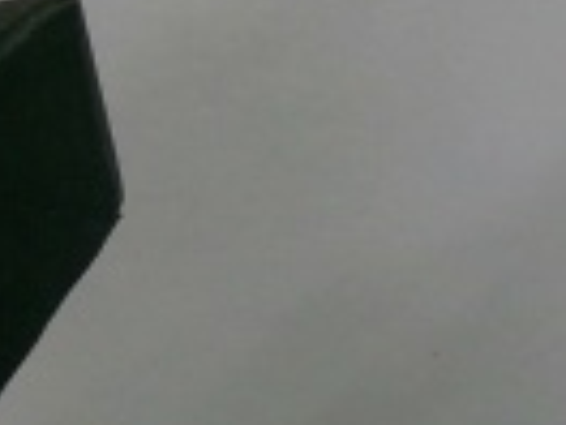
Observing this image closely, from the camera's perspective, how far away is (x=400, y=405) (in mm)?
157

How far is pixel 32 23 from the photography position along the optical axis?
8.7cm

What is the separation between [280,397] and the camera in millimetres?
160

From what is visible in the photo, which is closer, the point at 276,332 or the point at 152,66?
the point at 276,332

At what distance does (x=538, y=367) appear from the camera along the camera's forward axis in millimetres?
156

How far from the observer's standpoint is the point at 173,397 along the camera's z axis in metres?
0.16

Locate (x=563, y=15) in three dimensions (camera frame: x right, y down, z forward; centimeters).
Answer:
(5.8, -4.1, 18.3)

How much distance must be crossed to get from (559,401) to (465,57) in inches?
2.74

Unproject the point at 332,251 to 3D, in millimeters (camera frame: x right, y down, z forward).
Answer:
(9, 7, 169)

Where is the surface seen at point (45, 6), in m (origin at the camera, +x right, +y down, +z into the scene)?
(-0.021, -0.019, 0.089)

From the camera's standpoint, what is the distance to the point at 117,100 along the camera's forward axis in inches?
7.36

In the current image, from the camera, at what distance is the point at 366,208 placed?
17.2cm

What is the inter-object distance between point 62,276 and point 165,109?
0.319 feet

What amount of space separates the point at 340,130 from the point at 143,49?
43mm

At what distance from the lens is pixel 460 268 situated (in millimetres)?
165

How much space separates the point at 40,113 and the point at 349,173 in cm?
9.4

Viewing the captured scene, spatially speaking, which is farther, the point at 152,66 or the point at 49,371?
the point at 152,66

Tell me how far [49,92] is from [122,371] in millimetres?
85

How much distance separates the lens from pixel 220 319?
167mm

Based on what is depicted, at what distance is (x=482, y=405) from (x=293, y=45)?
7.9 centimetres
